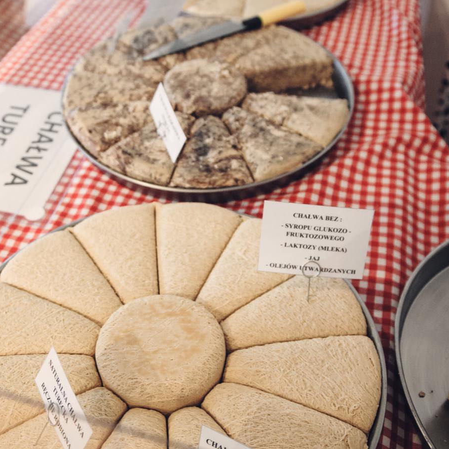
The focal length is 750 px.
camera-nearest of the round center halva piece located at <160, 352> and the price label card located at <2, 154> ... the round center halva piece
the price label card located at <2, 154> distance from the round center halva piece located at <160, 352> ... 51.7cm
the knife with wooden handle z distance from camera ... 131.7cm
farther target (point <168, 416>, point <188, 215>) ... point <188, 215>
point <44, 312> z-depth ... 87.3cm
